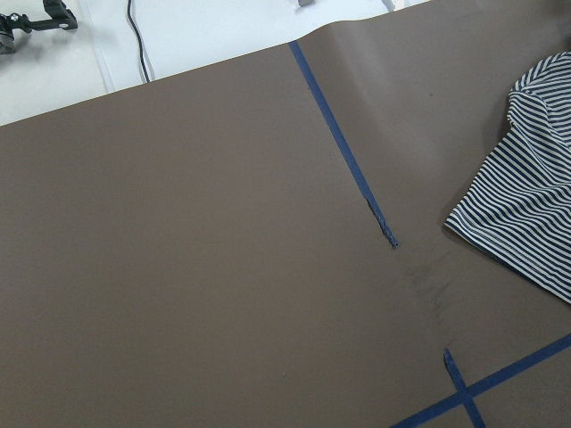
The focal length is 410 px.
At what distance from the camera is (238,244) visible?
396mm

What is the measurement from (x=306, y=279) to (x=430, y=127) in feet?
0.71

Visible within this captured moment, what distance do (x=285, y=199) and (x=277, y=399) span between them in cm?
18.4

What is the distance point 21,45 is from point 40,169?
0.25 meters

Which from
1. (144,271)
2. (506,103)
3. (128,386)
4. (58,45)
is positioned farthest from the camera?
(58,45)

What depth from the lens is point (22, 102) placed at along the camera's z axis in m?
0.51

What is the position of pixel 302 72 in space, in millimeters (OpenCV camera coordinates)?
(18, -158, 456)

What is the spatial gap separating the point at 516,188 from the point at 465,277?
11.9 cm

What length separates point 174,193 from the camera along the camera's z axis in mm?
405

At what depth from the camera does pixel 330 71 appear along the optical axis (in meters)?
0.46

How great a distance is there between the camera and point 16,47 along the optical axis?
1.748ft

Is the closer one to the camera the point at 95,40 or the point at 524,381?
the point at 524,381

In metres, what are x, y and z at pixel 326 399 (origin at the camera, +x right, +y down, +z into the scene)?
(0.035, 0.160, 0.363)

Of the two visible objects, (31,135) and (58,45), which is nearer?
(31,135)

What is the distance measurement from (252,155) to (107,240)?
16.1cm

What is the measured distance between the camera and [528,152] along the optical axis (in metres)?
0.44

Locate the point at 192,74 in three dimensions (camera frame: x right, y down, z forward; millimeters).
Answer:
(-100, -152, 444)

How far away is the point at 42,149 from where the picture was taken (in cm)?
40.7

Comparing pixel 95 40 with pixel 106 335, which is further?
pixel 95 40

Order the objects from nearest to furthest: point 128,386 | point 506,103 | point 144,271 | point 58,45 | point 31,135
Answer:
point 128,386 → point 144,271 → point 31,135 → point 506,103 → point 58,45

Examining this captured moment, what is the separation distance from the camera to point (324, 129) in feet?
1.44

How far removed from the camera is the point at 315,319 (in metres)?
0.38

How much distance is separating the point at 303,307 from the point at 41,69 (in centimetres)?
45.1
